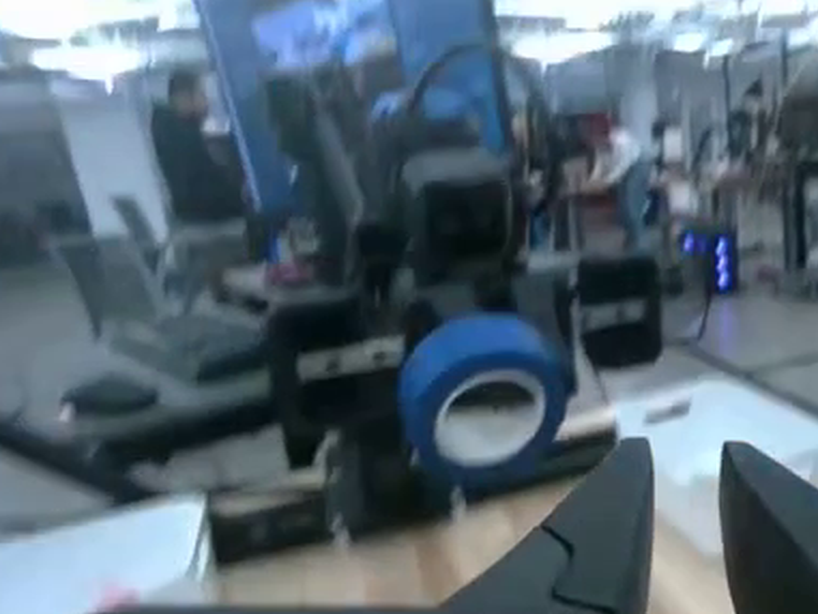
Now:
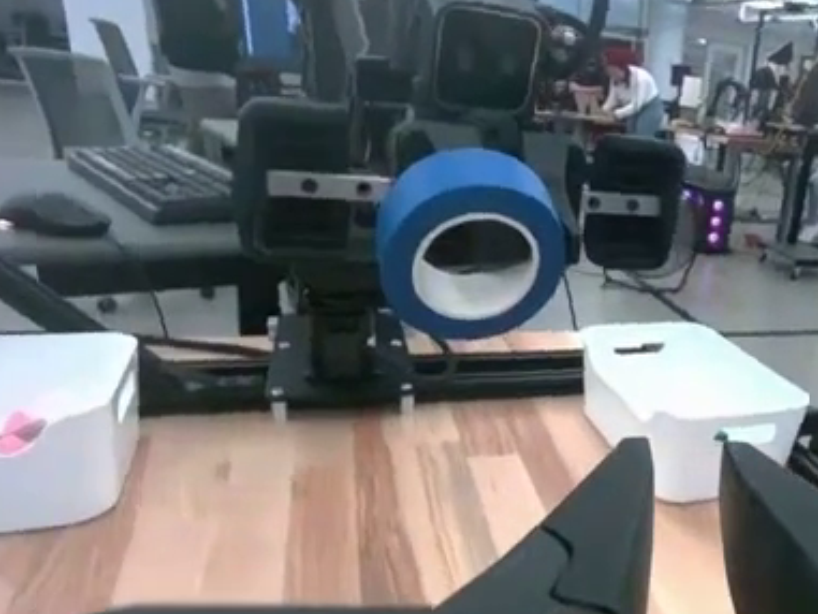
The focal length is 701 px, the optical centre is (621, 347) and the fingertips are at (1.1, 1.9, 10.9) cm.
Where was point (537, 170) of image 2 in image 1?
[528, 316]
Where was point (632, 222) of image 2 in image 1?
[623, 329]
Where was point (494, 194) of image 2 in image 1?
[493, 357]
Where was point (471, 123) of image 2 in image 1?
[463, 279]
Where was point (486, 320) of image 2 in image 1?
[507, 462]
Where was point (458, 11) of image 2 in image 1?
[435, 189]
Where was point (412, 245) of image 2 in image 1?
[431, 415]
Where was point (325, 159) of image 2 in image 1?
[343, 336]
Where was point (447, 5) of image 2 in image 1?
[425, 185]
